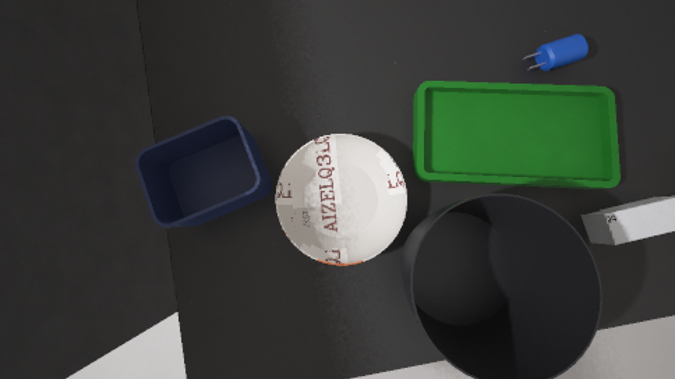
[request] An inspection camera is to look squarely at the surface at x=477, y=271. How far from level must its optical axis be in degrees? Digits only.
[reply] 90
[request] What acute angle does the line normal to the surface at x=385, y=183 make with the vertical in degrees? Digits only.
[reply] 44
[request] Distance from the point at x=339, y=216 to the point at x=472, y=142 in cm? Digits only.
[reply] 17
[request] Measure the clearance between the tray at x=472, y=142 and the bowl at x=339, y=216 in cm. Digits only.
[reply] 2
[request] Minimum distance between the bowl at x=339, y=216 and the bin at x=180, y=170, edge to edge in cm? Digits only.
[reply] 1
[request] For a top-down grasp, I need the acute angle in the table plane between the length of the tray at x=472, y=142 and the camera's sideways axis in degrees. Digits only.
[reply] 3
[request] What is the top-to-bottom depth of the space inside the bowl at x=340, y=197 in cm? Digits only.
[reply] 3
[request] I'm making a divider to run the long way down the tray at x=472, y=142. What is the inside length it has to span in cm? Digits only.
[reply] 19
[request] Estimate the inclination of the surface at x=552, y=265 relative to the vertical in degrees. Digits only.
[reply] 7
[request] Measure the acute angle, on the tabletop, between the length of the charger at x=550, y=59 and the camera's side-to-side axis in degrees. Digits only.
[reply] 18
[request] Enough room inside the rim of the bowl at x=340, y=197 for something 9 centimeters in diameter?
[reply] yes
